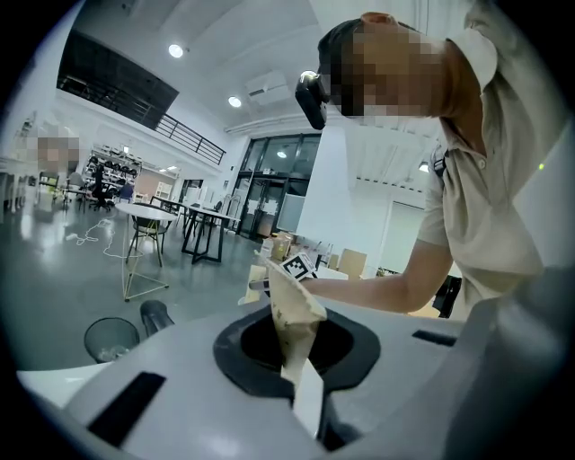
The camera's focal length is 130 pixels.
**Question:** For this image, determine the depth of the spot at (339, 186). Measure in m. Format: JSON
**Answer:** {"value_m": 3.75}

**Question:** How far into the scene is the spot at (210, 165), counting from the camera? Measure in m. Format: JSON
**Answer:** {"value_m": 5.46}

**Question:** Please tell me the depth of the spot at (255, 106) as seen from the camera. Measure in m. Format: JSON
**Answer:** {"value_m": 4.52}

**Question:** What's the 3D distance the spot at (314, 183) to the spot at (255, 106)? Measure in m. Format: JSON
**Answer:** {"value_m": 4.38}

